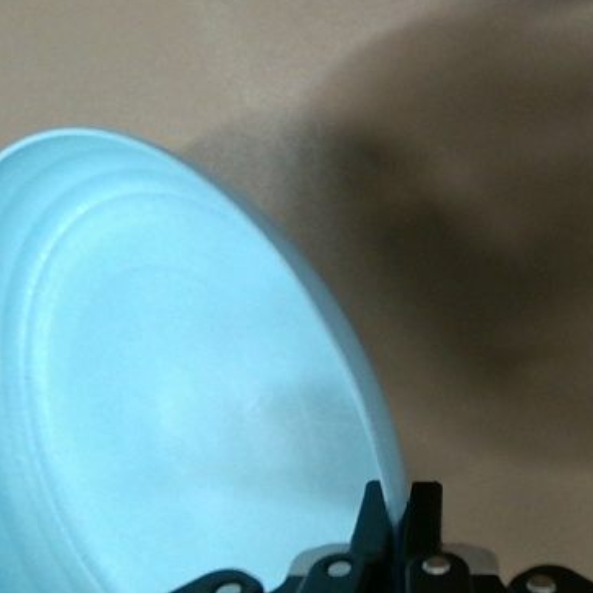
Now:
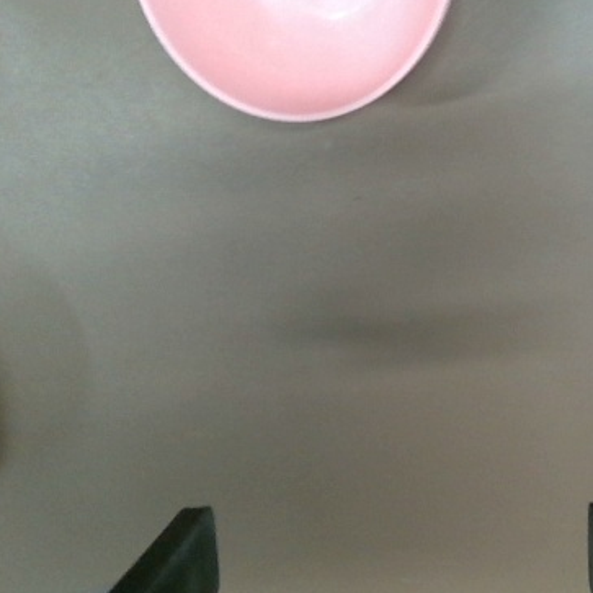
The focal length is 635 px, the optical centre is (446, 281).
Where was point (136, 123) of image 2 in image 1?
[362, 55]
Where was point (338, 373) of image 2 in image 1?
out of view
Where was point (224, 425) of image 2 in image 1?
[524, 439]
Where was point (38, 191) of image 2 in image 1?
[263, 175]
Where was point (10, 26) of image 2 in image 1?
out of view
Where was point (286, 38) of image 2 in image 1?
out of view
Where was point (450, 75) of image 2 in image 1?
out of view
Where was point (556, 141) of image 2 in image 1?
out of view
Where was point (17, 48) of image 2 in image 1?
out of view
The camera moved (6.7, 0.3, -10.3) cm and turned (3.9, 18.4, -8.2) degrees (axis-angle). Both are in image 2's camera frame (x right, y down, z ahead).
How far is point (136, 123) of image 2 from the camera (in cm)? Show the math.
Same point in image 1: (362, 55)
Lens distortion: small
Without the rotation = (362, 55) rotated by (-3.9, -18.4, 8.2) degrees = (177, 59)
Shift in y = 59 - 123 = -64 px
Pixels from centre = 59 - 281 = -222 px
Depth = (focal length · move down - pixels from centre · move ahead) / shift = (635 · 0.3 - (-222) · (-10.3)) / (-64) = (190.5 - 2286.6) / (-64) = -2096.1 / (-64) = 32.8 cm
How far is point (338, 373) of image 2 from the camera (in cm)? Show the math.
Same point in image 1: out of view, so can't triangulate
Depth by eye ≈ 36.3 cm
